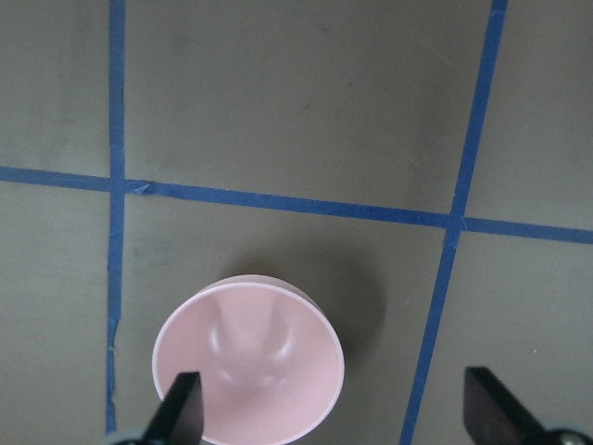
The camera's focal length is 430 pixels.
1. Give the depth of pixel x=546, y=370 relative to the camera.
Approximately 33.2 centimeters.
2. What is the depth value of pixel x=107, y=68?
Approximately 27.3 centimeters.
3. From where this photo was taken, how far away is pixel x=69, y=22?
Approximately 26.6 centimeters.
4. Work out how far pixel x=24, y=19 is from the camera's viewpoint.
Approximately 26.5 centimeters.
5. distance from pixel x=305, y=105 to pixel x=225, y=357?
Approximately 19.1 centimeters.
6. Work out whether pixel x=225, y=357 or pixel x=40, y=108 is the more distant one.
Pixel x=225, y=357.
7. how far is pixel x=107, y=68 from pixel x=24, y=19 in real life
Approximately 5.6 centimeters.
8. Report the point-to-point distance between pixel x=40, y=108 and pixel x=69, y=22.
Approximately 5.7 centimeters.
